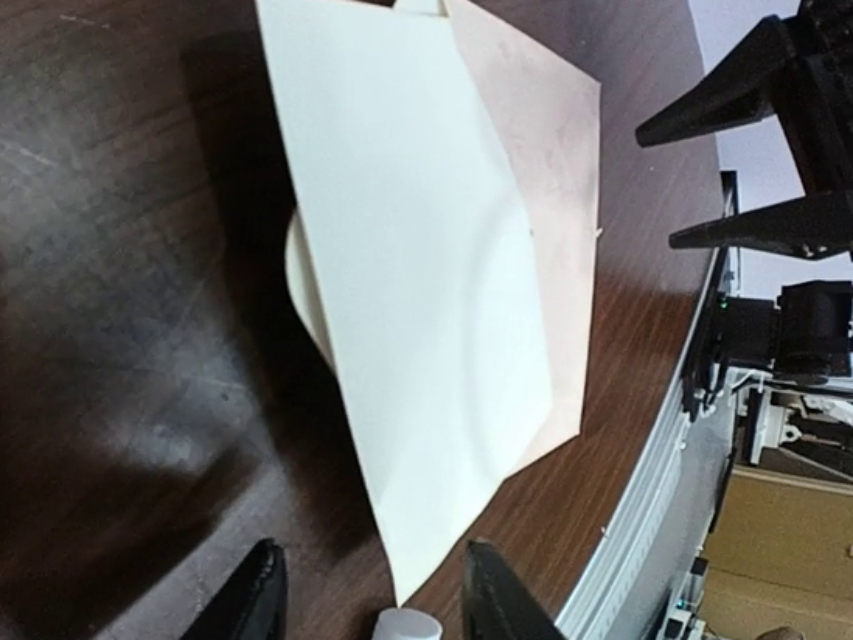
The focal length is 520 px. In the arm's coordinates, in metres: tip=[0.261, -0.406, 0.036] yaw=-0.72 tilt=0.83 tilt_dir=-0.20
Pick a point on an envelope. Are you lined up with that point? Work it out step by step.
Envelope: pixel (440, 134)
Where the gripper would land if lowered vertically: (289, 514)
Gap right in the image ≈ 0.038 m
Gap up in the image ≈ 0.092 m
Image right, in the arm's axes = (cos(yaw), sin(yaw)) = (cos(-0.72), sin(-0.72)) = (0.752, -0.659)
Image up, in the arm's axes = (-sin(yaw), cos(yaw)) = (0.659, 0.752)
Move = gap right * image right + gap up * image up = 0.038 * (0.752, -0.659) + 0.092 * (0.659, 0.752) = (0.089, 0.044) m
New position = tip + move = (0.261, -0.406) + (0.089, 0.044) = (0.350, -0.362) m
Length of the move = sqrt(0.089^2 + 0.044^2) = 0.099 m
Lined up (within 0.02 m)? 0.099 >= 0.02, so no
